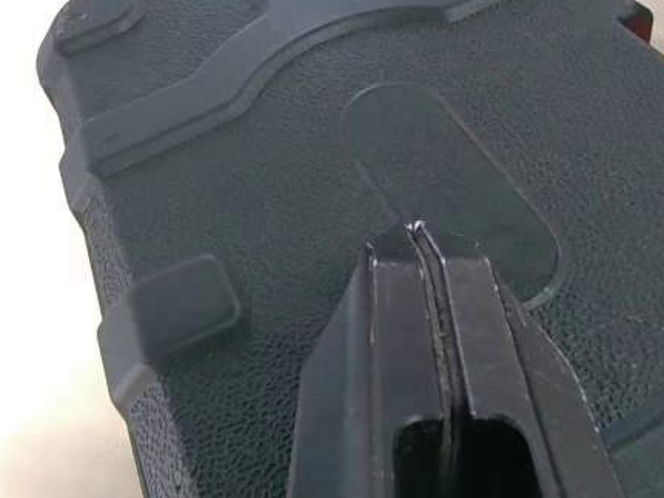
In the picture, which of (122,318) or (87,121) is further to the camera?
(87,121)

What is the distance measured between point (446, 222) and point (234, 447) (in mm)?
54

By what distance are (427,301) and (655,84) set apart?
8.9 cm

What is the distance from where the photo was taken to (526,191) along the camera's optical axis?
114 mm

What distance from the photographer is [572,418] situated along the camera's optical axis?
0.06 meters

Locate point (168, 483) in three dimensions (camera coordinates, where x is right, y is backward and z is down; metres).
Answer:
(-0.026, -0.101, 0.038)

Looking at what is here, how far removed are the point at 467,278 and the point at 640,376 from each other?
0.04 meters

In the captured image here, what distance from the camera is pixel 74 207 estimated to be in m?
0.15

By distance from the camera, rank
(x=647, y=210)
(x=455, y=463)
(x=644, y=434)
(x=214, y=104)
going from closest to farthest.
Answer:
(x=455, y=463) → (x=644, y=434) → (x=647, y=210) → (x=214, y=104)

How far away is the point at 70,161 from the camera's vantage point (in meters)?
0.15

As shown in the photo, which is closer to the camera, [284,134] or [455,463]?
[455,463]

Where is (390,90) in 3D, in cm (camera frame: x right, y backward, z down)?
(1.3, -13.4, -3.6)

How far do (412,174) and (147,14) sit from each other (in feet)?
0.31

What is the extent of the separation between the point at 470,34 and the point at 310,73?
4.0 cm

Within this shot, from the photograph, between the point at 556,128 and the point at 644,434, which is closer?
the point at 644,434

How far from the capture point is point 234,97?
13.9 cm

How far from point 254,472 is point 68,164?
0.10 m

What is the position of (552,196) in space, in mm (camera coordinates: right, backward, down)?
(42, -113, -10)

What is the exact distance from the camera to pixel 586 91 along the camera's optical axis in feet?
0.42

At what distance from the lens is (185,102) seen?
14.1 cm

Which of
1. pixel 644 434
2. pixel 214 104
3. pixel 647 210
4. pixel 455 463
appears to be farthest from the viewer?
pixel 214 104

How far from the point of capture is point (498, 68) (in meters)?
0.13

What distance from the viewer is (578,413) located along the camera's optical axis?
63 millimetres
